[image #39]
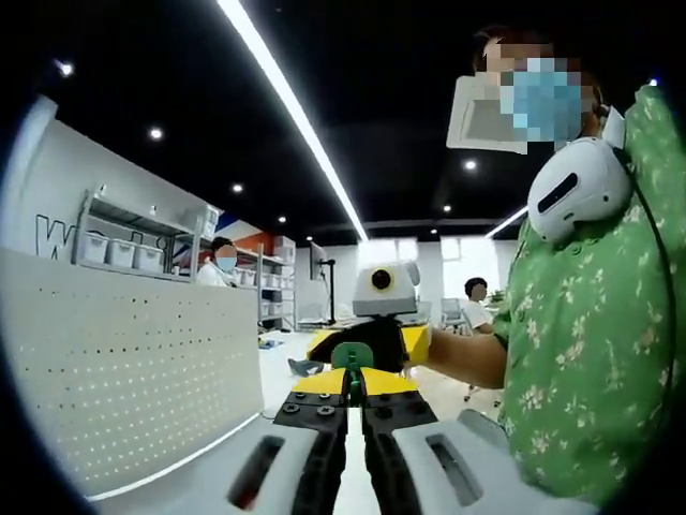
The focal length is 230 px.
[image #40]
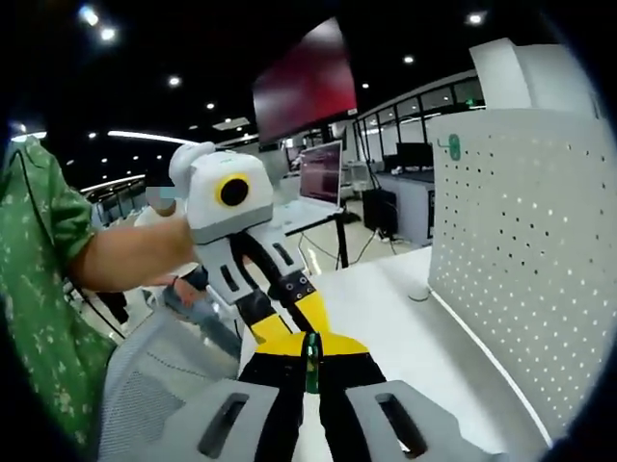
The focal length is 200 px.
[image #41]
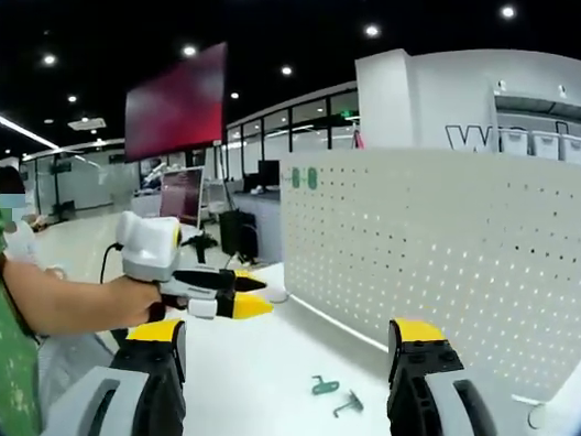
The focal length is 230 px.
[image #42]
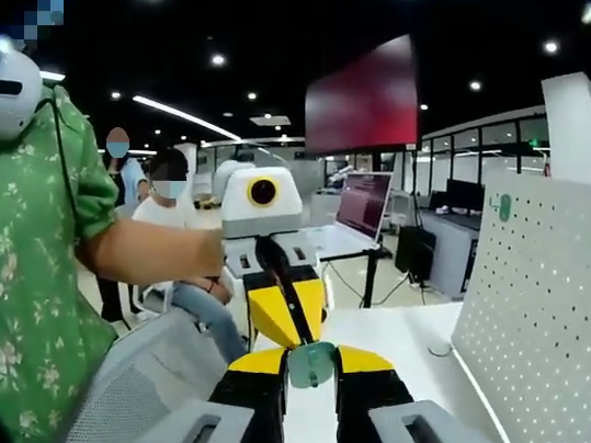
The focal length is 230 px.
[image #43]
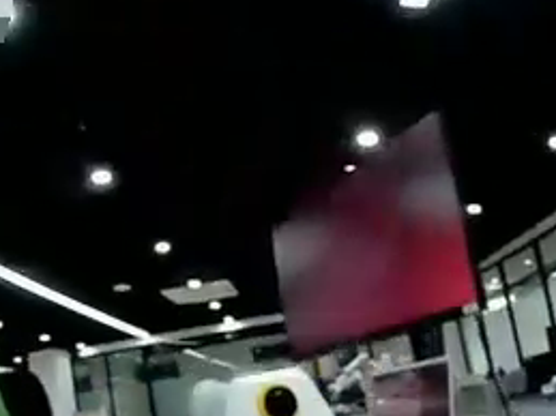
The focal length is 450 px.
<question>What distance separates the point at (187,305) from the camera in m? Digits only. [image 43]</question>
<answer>6.06</answer>
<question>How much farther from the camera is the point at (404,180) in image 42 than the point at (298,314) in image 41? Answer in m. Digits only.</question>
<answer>4.68</answer>
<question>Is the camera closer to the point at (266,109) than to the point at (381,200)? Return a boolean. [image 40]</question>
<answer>true</answer>
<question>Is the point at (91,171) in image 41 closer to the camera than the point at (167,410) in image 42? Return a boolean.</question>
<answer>false</answer>
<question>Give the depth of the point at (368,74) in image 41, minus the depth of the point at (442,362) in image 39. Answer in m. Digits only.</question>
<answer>2.07</answer>
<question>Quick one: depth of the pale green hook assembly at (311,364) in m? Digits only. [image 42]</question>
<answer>0.10</answer>
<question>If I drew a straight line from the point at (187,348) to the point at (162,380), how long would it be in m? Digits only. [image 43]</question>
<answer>0.56</answer>
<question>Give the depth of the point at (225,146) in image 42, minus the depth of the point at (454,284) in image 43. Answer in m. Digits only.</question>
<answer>4.68</answer>
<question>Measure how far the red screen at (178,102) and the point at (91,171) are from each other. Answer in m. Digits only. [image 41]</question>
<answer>5.82</answer>
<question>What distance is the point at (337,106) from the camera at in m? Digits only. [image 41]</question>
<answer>3.74</answer>
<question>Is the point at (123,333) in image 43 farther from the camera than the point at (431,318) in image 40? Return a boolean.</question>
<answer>true</answer>
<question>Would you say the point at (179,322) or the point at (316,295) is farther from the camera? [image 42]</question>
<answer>point at (179,322)</answer>
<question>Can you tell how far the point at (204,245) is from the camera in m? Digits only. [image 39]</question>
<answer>2.75</answer>
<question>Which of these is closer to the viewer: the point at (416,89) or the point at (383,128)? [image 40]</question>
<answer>point at (416,89)</answer>
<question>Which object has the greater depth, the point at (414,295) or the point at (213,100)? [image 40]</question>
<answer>point at (213,100)</answer>
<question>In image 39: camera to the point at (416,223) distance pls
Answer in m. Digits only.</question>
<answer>5.20</answer>
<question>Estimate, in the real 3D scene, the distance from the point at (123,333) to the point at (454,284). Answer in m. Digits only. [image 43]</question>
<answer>5.92</answer>
